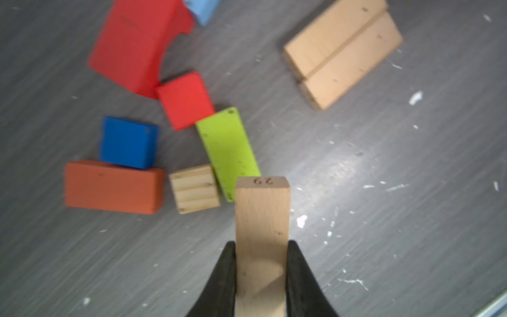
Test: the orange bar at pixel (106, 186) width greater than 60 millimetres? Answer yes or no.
No.
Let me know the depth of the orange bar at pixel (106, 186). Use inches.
4.9 inches.
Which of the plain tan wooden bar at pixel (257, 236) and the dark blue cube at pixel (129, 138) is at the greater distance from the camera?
The dark blue cube.
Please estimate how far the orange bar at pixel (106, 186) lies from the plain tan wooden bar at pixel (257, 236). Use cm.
12.6 centimetres.
